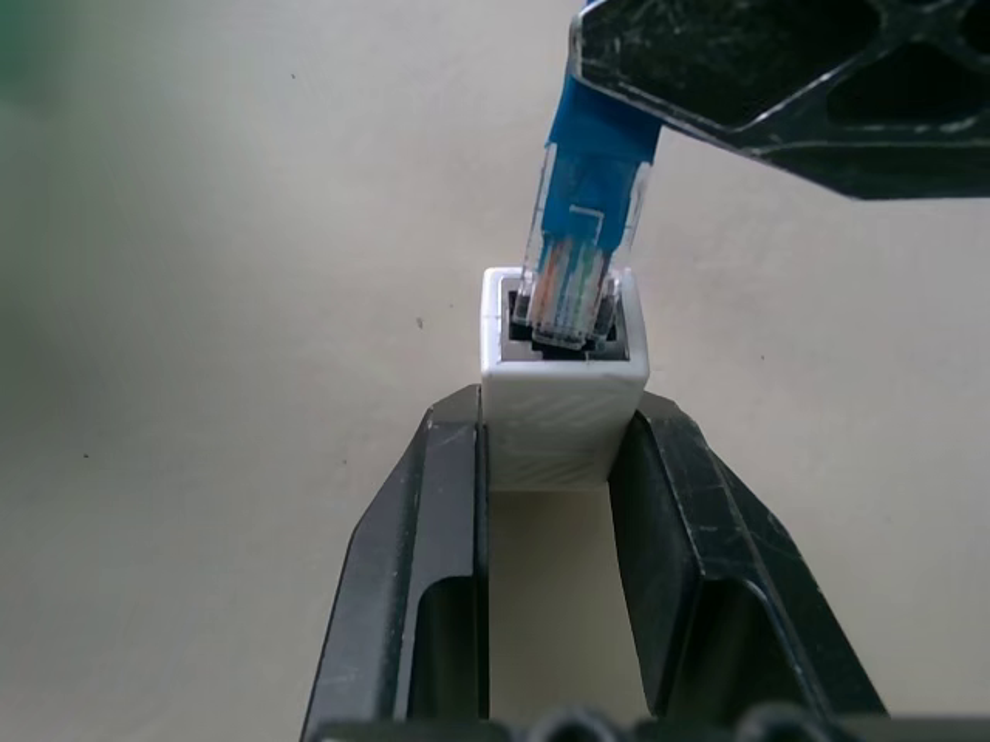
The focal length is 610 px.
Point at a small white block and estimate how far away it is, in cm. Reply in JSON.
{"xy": [559, 416], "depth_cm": 8.2}
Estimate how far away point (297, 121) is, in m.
0.131
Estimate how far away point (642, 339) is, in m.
0.078
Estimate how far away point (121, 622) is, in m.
0.090
